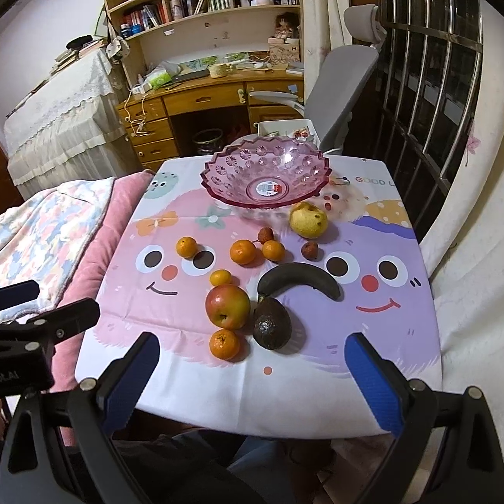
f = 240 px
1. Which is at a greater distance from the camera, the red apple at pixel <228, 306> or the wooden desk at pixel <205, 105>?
the wooden desk
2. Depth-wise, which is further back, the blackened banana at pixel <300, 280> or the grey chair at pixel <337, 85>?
the grey chair
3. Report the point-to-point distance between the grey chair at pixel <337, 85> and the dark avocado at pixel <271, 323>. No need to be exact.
77 cm
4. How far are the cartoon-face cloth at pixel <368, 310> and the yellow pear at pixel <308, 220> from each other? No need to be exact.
18 cm
